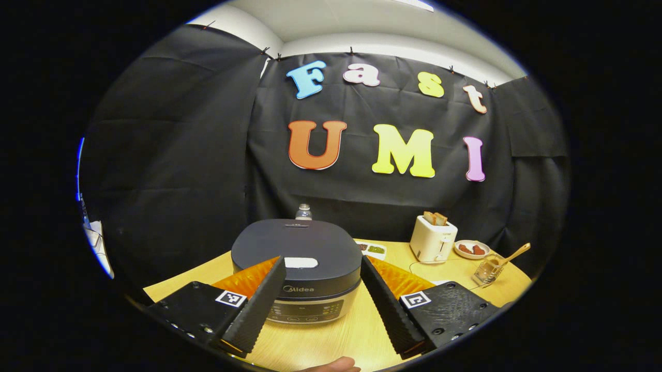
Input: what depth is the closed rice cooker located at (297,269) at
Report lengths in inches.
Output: 7.2 inches
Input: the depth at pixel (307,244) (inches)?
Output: 10.3 inches
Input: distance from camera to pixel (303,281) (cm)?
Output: 16.3 centimetres
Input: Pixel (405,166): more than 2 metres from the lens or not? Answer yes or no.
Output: no
